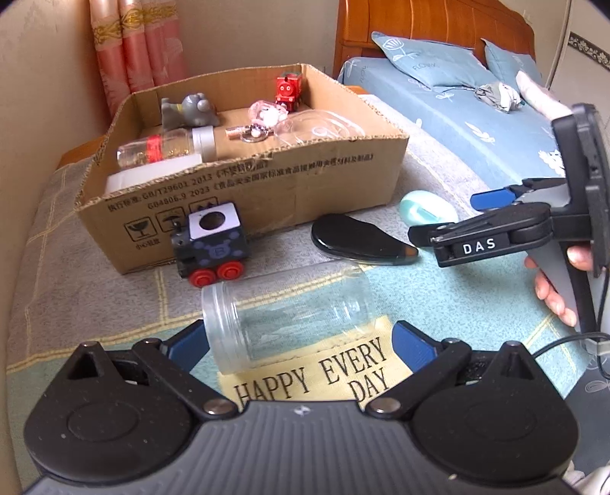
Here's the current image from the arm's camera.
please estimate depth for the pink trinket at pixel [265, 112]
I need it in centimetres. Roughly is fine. about 30 cm
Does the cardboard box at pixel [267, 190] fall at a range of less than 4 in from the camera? no
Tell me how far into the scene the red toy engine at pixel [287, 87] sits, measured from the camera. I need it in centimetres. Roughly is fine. about 32 cm
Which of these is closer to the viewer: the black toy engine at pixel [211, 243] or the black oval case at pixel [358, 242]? the black toy engine
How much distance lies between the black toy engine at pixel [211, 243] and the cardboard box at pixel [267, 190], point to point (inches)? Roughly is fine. about 2 in
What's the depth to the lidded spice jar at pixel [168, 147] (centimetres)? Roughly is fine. about 21 cm
